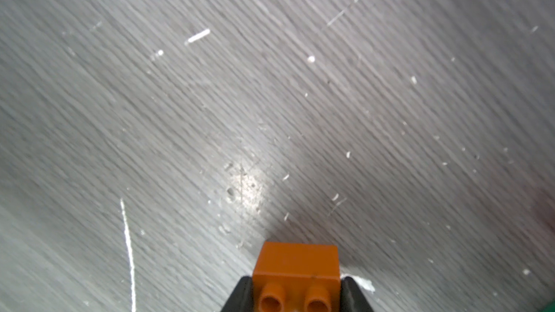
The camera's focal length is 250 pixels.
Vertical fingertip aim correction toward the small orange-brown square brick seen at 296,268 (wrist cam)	up
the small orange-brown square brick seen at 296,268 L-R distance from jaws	0.2 centimetres left
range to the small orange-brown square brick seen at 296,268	8.9 centimetres
